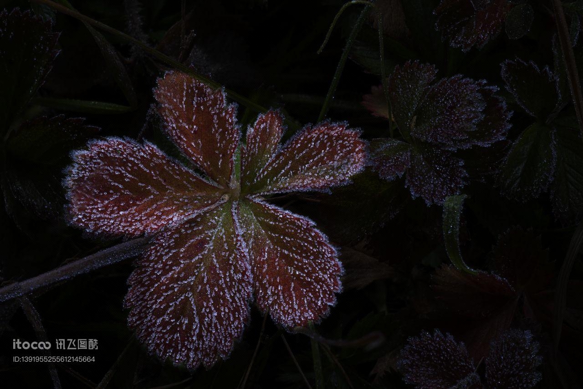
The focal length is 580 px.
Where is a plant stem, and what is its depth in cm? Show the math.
Location: (342, 62)
Edge pixels: (319, 121), (366, 5)
Span in pixels = √((366 − 319)² + (121 − 5)²) = 125 px
True span ≈ 2.6 cm
Depth = focal length × true span ÷ span in pixels = 580 × 2.6 ÷ 125 = 12.1 cm
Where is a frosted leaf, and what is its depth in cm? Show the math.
Location: (192, 289)
Edge pixels: (171, 360), (222, 205)
Span in pixels = √((222 − 171)² + (360 − 205)²) = 163 px
True span ≈ 2.9 cm
Depth = focal length × true span ÷ span in pixels = 580 × 2.9 ÷ 163 = 10.3 cm
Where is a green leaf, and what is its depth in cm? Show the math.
Location: (83, 106)
Edge pixels: (33, 101), (131, 110)
Span in pixels = √((131 − 33)² + (110 − 101)²) = 98 px
True span ≈ 2.2 cm
Depth = focal length × true span ÷ span in pixels = 580 × 2.2 ÷ 98 = 13.0 cm
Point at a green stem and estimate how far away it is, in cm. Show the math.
Location: (383, 69)
Edge pixels: (378, 8), (391, 137)
Span in pixels = √((391 − 378)² + (137 − 8)²) = 130 px
True span ≈ 2.6 cm
Depth = focal length × true span ÷ span in pixels = 580 × 2.6 ÷ 130 = 11.6 cm
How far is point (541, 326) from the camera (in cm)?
12.1
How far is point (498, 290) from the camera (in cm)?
12.0
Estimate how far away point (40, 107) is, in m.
0.139
